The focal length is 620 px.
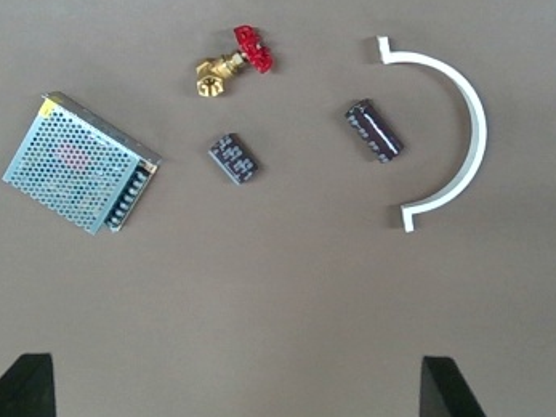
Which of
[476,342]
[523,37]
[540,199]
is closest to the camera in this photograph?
[523,37]

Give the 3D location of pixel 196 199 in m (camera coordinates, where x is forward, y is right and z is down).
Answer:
(0.662, -0.087, -0.010)

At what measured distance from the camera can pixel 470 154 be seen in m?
0.620

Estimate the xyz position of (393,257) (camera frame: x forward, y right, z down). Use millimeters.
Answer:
(672, 123, 51)

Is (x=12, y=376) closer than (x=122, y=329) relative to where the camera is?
Yes

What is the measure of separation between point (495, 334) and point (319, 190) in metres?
0.254

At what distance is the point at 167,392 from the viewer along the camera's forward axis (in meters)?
0.730

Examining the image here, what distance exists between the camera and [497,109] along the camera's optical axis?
623 millimetres

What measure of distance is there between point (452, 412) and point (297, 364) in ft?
1.976

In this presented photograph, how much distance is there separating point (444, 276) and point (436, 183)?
0.104m

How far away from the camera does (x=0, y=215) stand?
2.215ft

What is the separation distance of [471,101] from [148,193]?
344 millimetres

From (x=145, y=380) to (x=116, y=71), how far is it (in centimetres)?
35.2

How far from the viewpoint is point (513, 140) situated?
2.070 ft

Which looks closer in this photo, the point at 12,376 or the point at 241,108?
the point at 12,376

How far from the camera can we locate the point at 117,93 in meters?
0.631

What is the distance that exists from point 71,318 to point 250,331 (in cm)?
20.2

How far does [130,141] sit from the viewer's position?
634mm

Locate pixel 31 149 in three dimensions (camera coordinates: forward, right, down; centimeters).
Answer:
(61.8, -24.7, -5.9)

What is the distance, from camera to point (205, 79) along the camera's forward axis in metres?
0.593

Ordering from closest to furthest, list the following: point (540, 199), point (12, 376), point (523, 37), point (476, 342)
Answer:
point (12, 376) < point (523, 37) < point (540, 199) < point (476, 342)

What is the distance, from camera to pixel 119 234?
2.220 ft

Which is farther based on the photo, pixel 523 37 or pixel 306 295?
pixel 306 295
